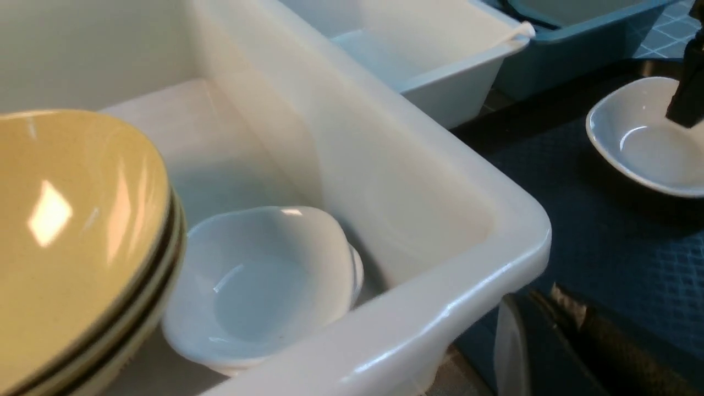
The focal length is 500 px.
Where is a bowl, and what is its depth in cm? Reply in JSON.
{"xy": [270, 284], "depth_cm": 36.1}
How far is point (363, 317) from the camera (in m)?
0.189
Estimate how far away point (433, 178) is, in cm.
26.0
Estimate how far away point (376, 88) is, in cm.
30.3
